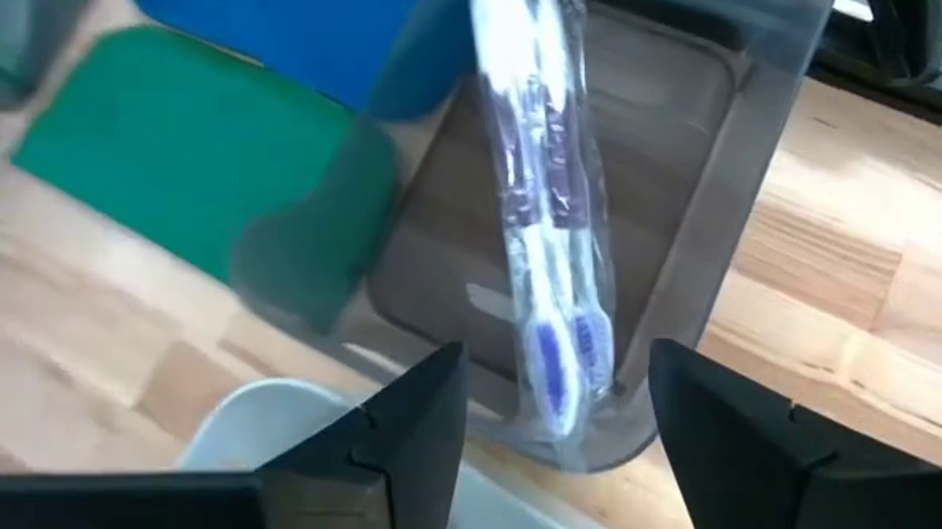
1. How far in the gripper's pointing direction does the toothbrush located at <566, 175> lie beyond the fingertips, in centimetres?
8.8 centimetres
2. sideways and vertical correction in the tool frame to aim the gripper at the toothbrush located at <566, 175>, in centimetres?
right: 0.6 centimetres / up: 2.2 centimetres
